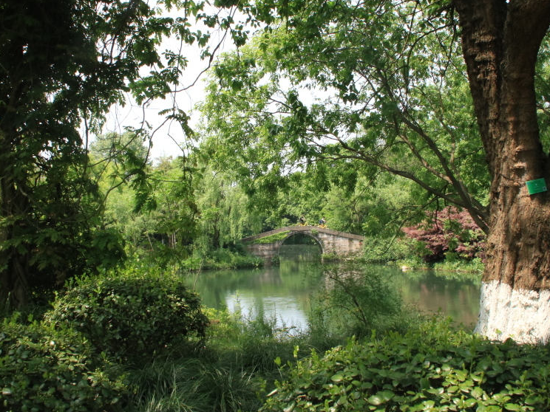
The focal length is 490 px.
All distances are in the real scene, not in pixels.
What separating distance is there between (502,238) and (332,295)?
3809 millimetres

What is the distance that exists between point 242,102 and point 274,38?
129cm

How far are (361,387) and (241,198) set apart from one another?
17255 mm

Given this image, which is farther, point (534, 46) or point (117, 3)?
point (117, 3)

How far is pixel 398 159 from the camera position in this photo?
966 centimetres

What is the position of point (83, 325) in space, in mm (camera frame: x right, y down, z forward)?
(-1481, 931, 3834)

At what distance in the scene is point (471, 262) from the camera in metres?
18.4

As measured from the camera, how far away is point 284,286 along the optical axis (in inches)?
679

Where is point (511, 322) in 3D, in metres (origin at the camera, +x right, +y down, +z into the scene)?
(1.85, 0.91, 3.78)

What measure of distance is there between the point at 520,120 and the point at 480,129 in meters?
0.42

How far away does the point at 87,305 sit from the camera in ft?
12.9

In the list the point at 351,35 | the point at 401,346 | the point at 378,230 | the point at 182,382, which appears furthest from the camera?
the point at 378,230

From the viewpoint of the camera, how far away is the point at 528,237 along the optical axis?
3.71m

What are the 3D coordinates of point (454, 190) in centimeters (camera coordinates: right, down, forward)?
(300, -25, 805)

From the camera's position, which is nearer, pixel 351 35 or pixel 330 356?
pixel 330 356

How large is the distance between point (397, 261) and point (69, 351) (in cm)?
1699

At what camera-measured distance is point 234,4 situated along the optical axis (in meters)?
5.26

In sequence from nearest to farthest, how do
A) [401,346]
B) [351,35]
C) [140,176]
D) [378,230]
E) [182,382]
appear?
[401,346]
[182,382]
[140,176]
[351,35]
[378,230]

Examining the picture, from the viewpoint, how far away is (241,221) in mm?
21725

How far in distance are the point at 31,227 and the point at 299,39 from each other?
404 cm

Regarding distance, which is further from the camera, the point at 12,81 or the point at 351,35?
the point at 351,35

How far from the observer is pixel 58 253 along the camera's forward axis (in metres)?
5.37

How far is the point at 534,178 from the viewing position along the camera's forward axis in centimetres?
370
